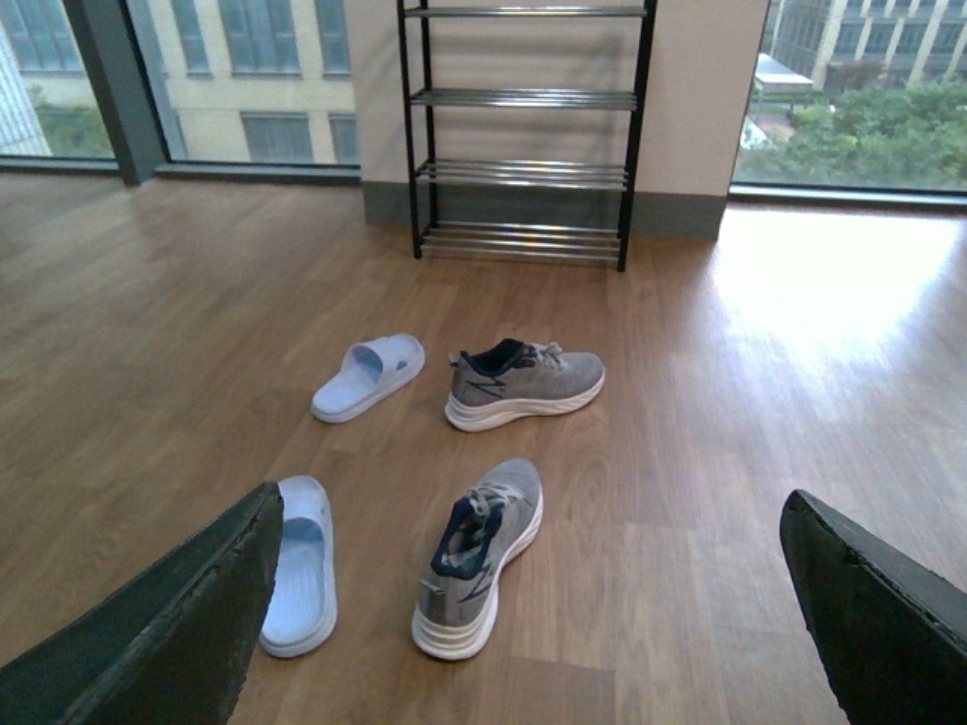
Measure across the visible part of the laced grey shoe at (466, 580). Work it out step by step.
Physical size ≈ 24.7 cm
Edge pixels: (432, 655), (523, 459)
Size in pixels = √((523 - 432)² + (655 - 459)²) = 216 px
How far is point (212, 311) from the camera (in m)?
1.25
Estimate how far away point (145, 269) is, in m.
1.43
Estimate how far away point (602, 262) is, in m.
1.47
